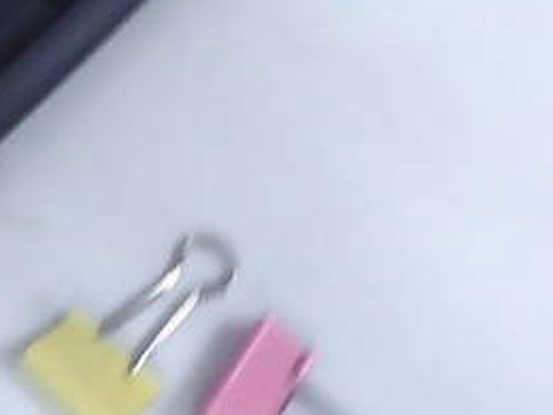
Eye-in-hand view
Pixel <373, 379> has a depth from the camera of 207 millimetres.
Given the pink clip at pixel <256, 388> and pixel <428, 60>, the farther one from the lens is pixel <428, 60>.
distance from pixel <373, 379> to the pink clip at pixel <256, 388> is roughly 26 millimetres
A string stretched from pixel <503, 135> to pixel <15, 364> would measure 122 millimetres.
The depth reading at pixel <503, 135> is 230 millimetres.
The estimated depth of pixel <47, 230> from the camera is 207 millimetres.
